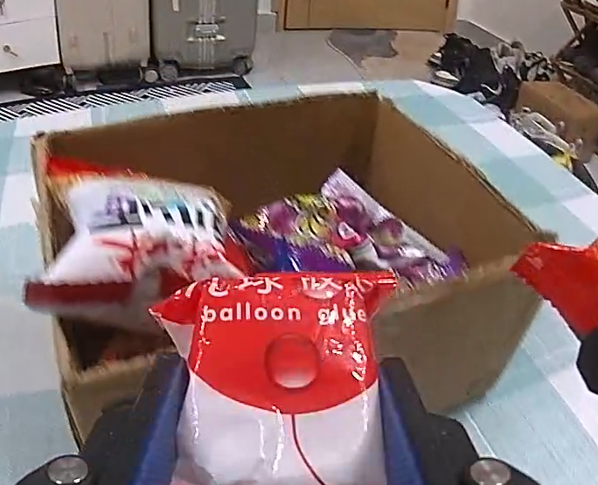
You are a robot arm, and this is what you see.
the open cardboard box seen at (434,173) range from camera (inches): 15.6
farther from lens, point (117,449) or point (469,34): point (469,34)
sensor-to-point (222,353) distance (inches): 4.9
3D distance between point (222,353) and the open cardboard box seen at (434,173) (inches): 12.1
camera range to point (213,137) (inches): 15.5
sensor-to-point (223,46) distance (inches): 78.7
